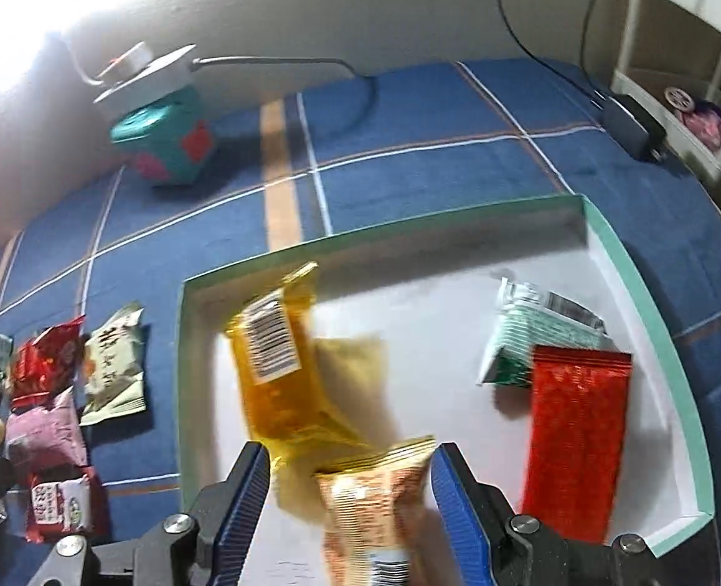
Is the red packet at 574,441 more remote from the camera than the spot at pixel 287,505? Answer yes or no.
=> No
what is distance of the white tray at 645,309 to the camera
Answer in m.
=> I'd estimate 0.195 meters.
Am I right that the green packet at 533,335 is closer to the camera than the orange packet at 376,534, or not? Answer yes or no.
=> No
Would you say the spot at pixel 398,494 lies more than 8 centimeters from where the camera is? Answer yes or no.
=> Yes
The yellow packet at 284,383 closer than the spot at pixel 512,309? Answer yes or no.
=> Yes
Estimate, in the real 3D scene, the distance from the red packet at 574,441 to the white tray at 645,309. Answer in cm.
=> The distance is about 10.6 centimeters.
